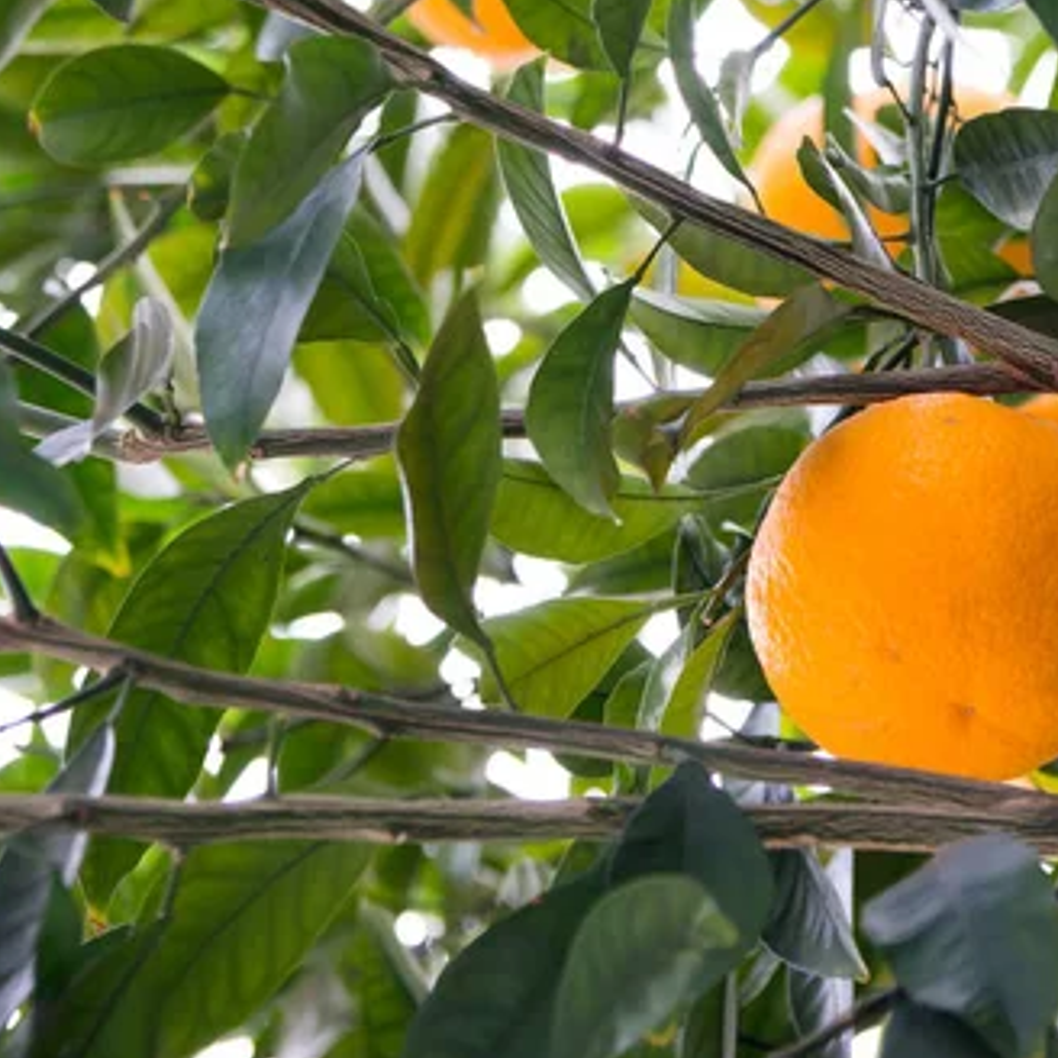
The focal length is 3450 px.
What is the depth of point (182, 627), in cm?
71.3
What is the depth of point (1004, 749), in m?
0.695
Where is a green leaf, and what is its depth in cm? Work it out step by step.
Pixel: (198, 633)
Endpoints: (95, 898), (259, 495)
Apparent size = √((259 - 95)² + (898 - 495)²) = 435 px
True size ≈ 9.0 cm
Depth = focal length · true size / apparent size = 3450 · 9.0 / 435 = 71.4 cm
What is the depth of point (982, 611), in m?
0.676
